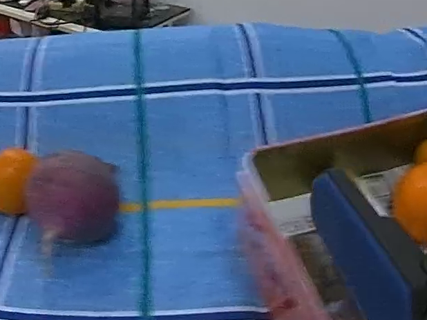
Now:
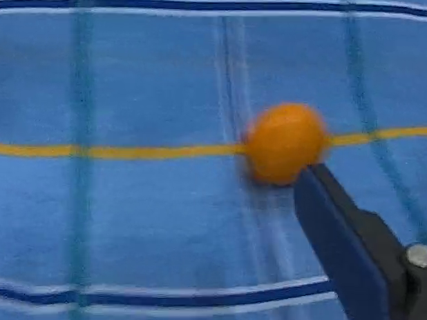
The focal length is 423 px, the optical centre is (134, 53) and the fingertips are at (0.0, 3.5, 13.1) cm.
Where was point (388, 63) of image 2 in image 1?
[178, 141]
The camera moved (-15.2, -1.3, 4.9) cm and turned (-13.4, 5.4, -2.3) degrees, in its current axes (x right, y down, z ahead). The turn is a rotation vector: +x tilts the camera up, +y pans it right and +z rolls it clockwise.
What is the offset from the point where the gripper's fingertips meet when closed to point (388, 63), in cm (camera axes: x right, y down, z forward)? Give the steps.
Match in image 1: (178, 141)
Lens distortion: too large to triangulate
Depth by eye ≈ 22.4 cm
Right of the camera ≈ 15.4 cm
Down from the camera ≈ 0.6 cm
From the fingertips = (right, down, depth) − fingertips = (15.4, 0.6, 22.4) − (0.0, 3.5, 13.1) = (15.4, -2.9, 9.3) cm
Between the fingers? no
